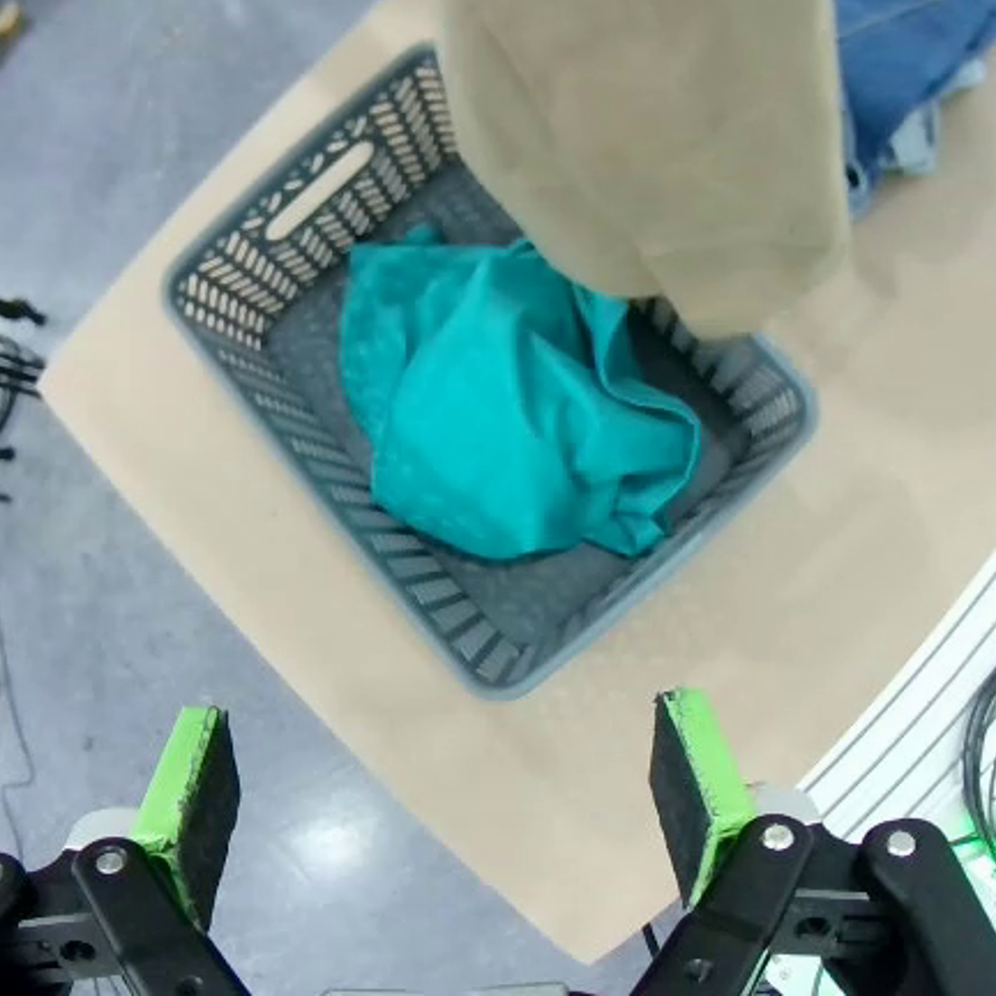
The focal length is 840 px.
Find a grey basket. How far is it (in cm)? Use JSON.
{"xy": [254, 291], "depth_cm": 52.9}
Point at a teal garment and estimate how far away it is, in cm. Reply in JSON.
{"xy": [515, 425], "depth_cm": 43.9}
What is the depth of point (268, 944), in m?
1.42
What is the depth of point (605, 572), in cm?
50.4
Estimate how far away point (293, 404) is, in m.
0.52
